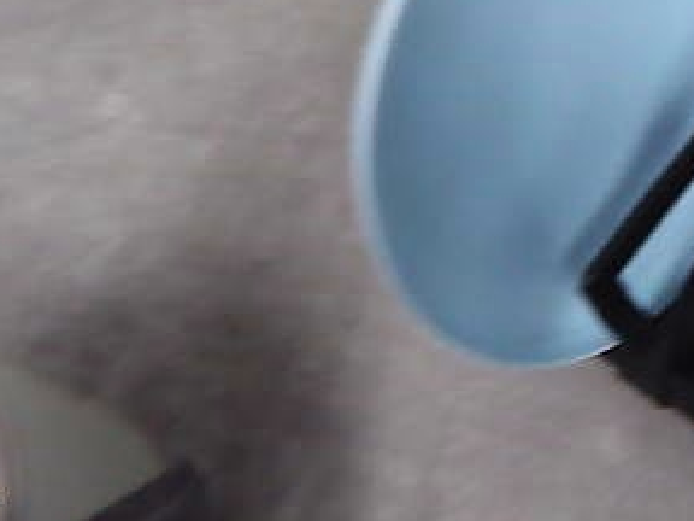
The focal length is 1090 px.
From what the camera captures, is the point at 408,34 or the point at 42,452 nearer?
the point at 408,34

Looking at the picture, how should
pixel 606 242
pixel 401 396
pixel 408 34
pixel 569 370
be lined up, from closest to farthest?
1. pixel 408 34
2. pixel 606 242
3. pixel 569 370
4. pixel 401 396

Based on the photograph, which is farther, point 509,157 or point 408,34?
point 509,157

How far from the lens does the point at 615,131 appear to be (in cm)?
42.2

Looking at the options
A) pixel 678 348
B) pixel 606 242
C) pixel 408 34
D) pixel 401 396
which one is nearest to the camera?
pixel 408 34

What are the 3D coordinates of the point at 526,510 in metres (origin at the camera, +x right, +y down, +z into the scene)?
(0.073, 0.102, 0.442)

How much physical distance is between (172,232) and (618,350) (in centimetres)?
26.7

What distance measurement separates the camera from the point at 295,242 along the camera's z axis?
1.842 ft

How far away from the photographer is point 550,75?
400mm

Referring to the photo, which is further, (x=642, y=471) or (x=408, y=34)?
(x=642, y=471)

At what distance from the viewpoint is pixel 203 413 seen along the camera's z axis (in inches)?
21.07

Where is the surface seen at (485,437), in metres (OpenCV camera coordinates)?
(0.059, 0.076, 0.466)

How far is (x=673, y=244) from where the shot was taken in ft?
1.440

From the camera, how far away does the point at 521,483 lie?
17.66 inches

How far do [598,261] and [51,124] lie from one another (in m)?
0.402

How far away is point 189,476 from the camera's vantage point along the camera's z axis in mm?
127

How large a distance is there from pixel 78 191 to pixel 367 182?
33.4cm

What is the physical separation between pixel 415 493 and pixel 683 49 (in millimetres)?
217

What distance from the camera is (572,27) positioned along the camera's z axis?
1.298 ft

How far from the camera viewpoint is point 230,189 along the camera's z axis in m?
0.597

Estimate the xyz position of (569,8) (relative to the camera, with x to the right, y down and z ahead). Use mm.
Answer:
(81, -93, 391)

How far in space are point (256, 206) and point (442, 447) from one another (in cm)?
17.9

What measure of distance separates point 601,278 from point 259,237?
22.6 cm
